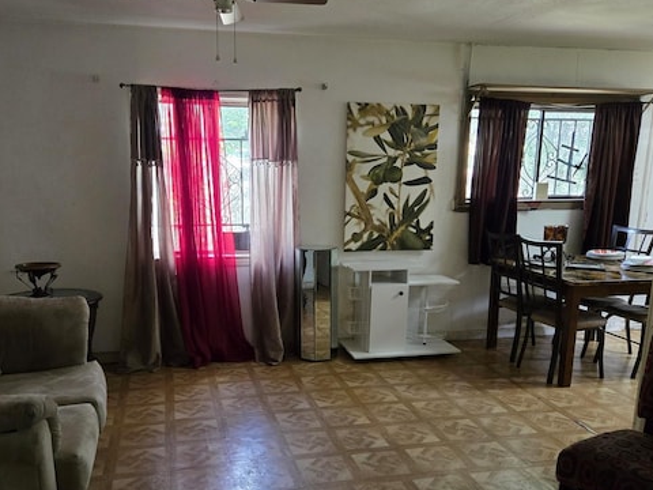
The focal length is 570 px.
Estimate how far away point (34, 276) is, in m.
3.68
